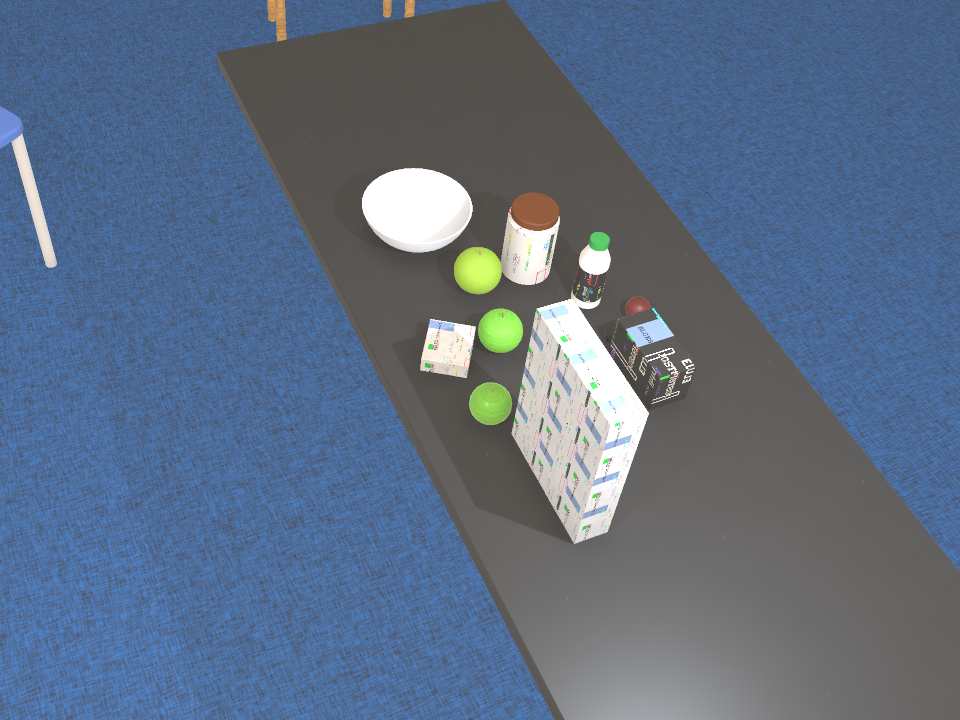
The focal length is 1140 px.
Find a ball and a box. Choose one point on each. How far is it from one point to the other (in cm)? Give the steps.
Ball: at (636, 305), depth: about 178.5 cm
Box: at (652, 358), depth: about 166.4 cm
Gap across the image: about 8.4 cm
Depth gap = 178.5 - 166.4 = 12.1 cm
Total distance = sqrt(gap across the image^2 + depth gap^2) = sqrt(8.4^2 + 12.1^2) = 14.7 cm
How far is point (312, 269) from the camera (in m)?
3.045
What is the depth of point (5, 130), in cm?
259.8
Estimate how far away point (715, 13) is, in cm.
402.3
